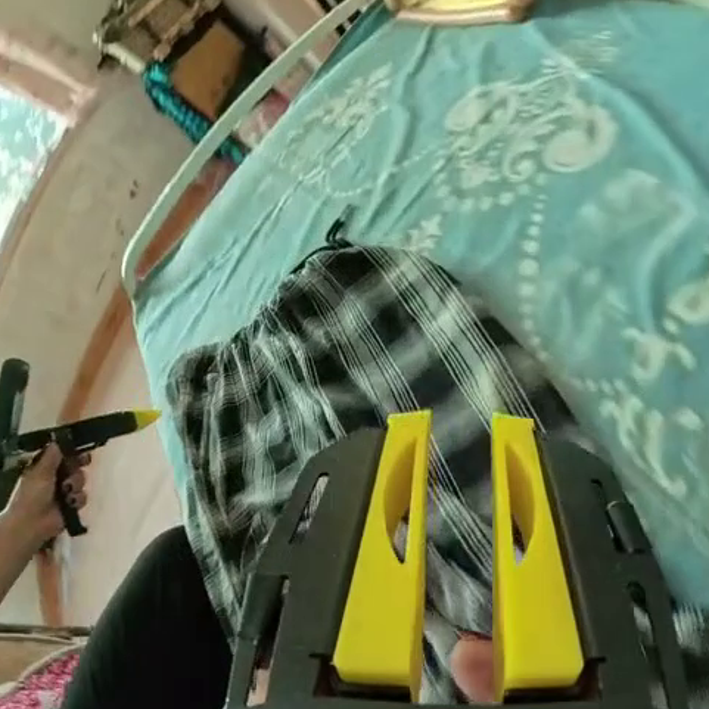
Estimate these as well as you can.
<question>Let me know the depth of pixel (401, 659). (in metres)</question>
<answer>Maybe 0.053 m.</answer>
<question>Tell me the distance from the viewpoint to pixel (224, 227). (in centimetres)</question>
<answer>Approximately 72.7 cm.</answer>
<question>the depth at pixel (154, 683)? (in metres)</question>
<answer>The camera is 0.323 m from pixel (154, 683).</answer>
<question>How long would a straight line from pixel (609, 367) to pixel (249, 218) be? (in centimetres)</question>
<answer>Roughly 59.5 cm.</answer>
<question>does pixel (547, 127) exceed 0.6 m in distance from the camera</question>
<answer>Nope</answer>
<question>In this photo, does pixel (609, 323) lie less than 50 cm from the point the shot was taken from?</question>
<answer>Yep</answer>
